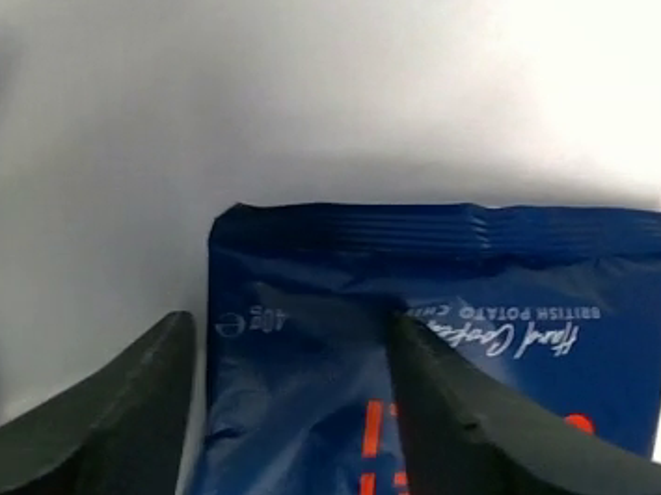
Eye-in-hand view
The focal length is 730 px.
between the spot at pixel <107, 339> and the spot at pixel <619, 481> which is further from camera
the spot at pixel <107, 339>
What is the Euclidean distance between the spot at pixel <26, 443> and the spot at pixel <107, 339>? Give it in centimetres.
6.5 cm
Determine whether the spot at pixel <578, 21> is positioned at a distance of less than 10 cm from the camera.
no
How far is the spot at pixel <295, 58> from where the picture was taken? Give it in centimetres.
15.2 cm
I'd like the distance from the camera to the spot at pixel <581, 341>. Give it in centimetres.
16.2 cm
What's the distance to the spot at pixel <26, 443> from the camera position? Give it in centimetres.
8.2 cm
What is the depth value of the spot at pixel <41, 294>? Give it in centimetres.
13.8 cm
